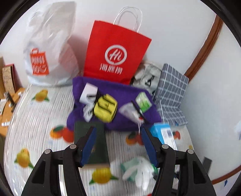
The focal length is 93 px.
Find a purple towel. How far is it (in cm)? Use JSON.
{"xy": [125, 90], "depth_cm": 43.1}
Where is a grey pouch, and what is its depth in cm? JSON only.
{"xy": [129, 111], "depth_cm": 36.2}
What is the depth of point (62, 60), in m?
0.229
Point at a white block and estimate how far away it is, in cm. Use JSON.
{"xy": [88, 92], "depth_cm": 30.1}
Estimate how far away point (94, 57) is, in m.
0.317
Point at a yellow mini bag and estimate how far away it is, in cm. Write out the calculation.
Position in the image: (105, 107)
Edges: (96, 101), (115, 114)
Apparent span = sqrt((115 - 96)^2 + (114 - 101)^2) = 23 px
True span: about 7.6 cm
Distance from the camera = focal length * true span / apparent span = 93 * 7.6 / 23 = 30.7 cm
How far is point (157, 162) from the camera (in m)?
0.061
